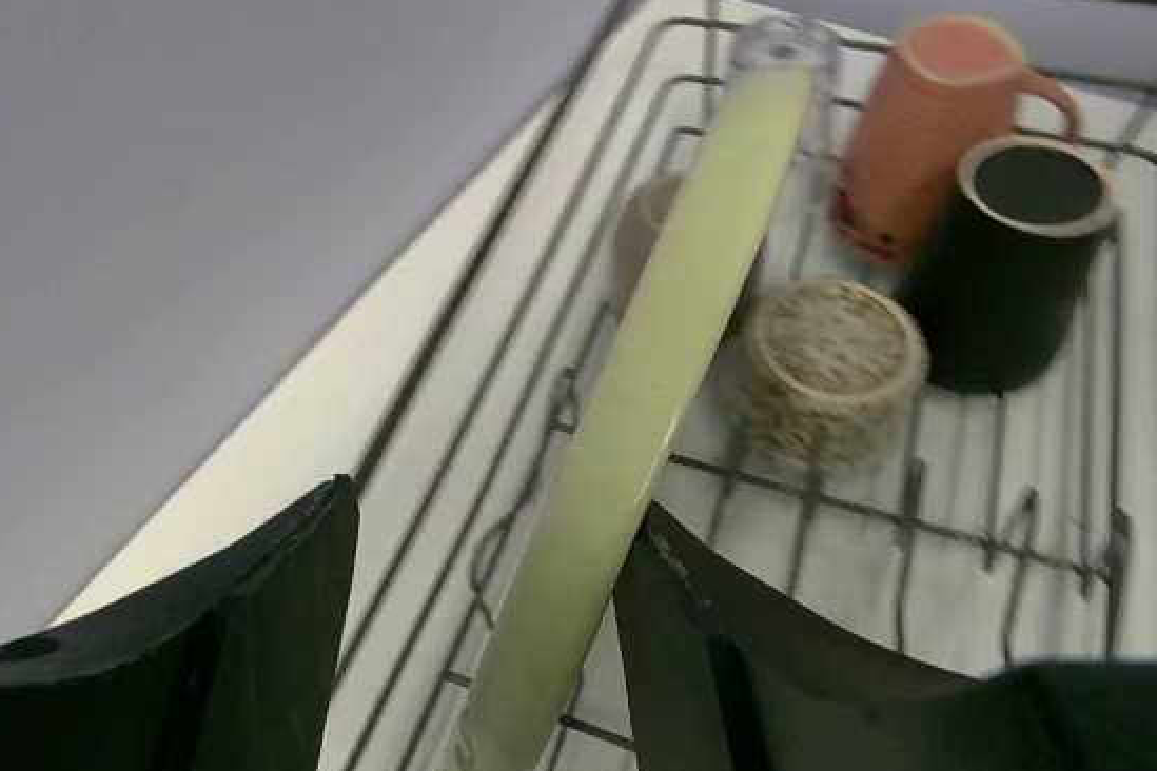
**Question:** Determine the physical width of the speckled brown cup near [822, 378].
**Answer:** 6 cm

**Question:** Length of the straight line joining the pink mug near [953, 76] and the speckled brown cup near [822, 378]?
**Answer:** 13 cm

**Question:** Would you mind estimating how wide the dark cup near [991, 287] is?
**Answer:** 6 cm

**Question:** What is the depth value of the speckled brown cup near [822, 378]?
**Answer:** 29 cm

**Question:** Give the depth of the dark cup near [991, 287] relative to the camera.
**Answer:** 29 cm

